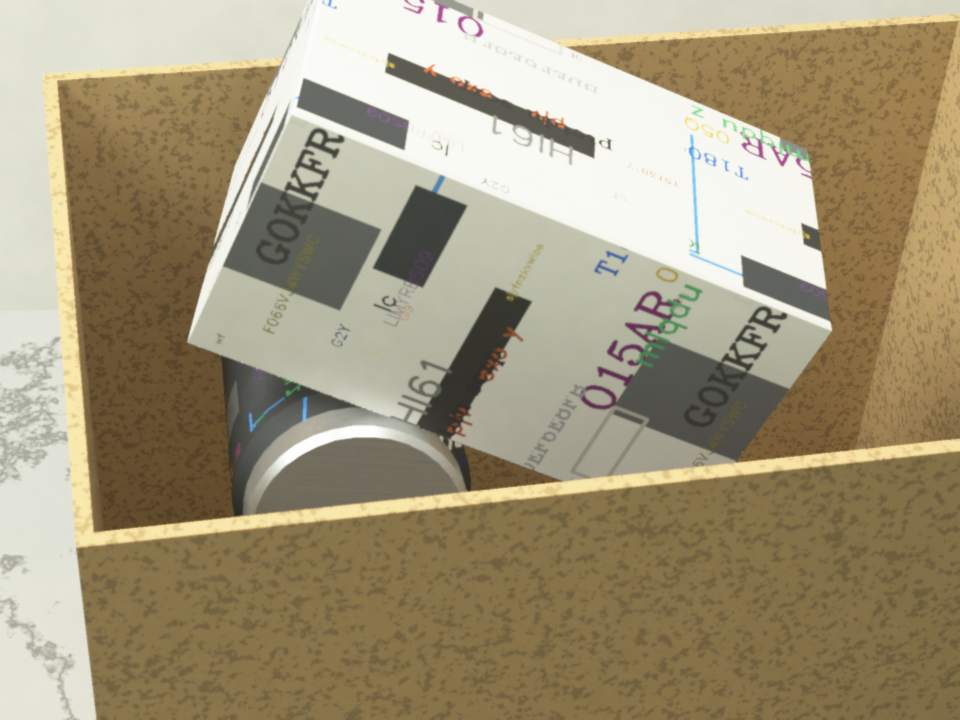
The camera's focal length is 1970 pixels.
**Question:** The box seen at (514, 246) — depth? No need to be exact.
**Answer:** Around 50 cm.

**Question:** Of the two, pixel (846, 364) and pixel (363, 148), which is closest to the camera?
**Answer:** Pixel (363, 148).

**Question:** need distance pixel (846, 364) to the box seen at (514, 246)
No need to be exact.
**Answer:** Around 28 cm.

